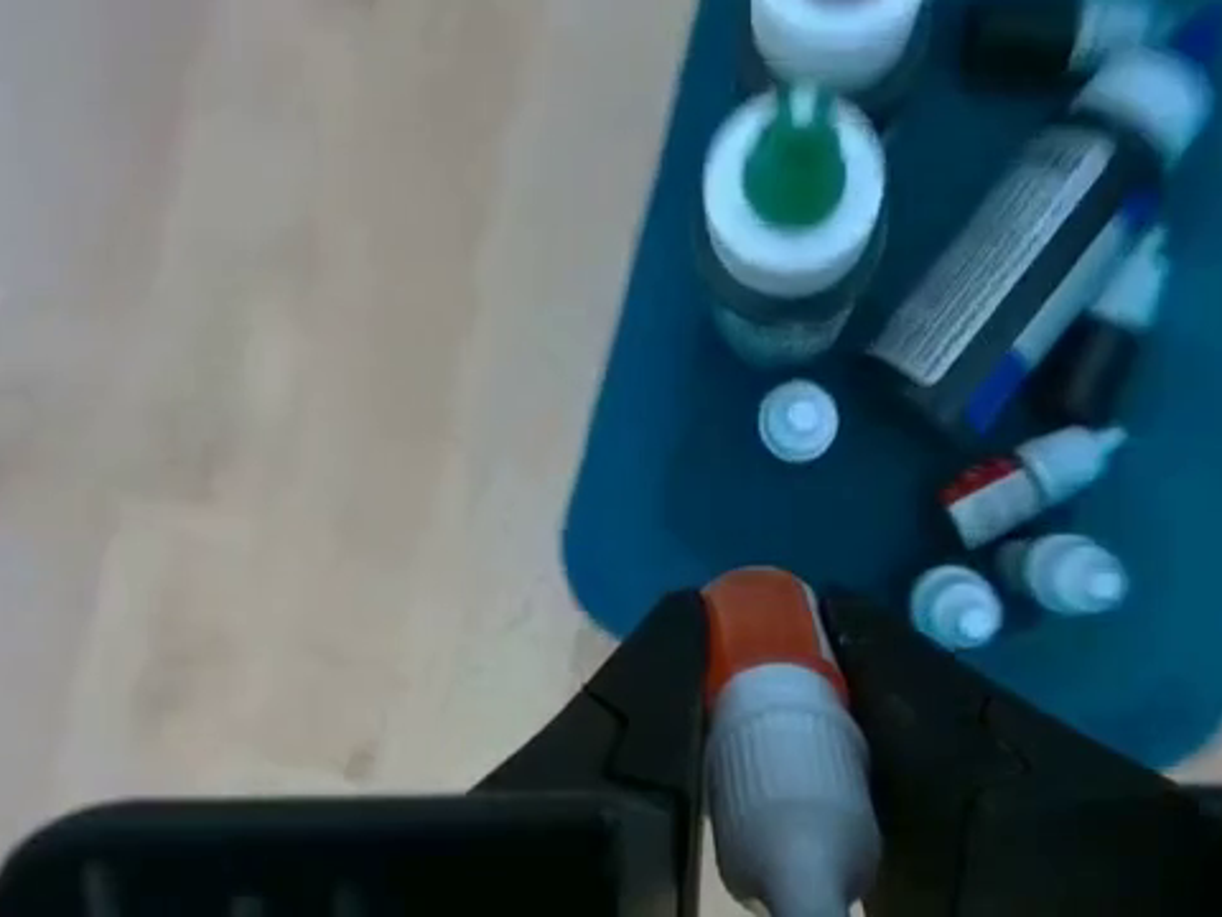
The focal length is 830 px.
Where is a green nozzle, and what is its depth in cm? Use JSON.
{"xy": [793, 187], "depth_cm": 13.6}
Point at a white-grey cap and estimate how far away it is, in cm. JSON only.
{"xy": [770, 701], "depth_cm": 7.4}
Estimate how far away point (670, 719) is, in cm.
6.9
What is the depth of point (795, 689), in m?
0.076
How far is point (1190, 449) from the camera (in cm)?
21.6
